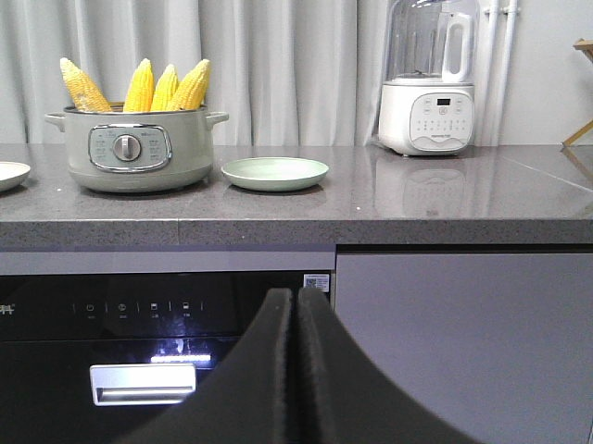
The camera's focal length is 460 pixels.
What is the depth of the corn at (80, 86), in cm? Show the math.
Physical size ≈ 4.1 cm
Edges: (70, 94), (91, 80)
Apparent size = √((91 − 70)² + (94 − 80)²) = 25 px
Distance = focal length × physical size / apparent size = 460 × 4.1 / 25 = 75.4 cm
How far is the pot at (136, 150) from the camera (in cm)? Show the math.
Physical size ≈ 12.1 cm
Edges: (136, 113), (136, 191)
Apparent size = 191 − 113 = 78 px
Distance = focal length × physical size / apparent size = 460 × 12.1 / 78 = 71.4 cm
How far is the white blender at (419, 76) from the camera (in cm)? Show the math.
Physical size ≈ 21.2 cm
Edges: (384, 75), (471, 78)
Apparent size = √((471 − 384)² + (78 − 75)²) = 87 px
Distance = focal length × physical size / apparent size = 460 × 21.2 / 87 = 112.1 cm
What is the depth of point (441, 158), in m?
1.079
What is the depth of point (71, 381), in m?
0.724
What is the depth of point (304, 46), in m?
1.184
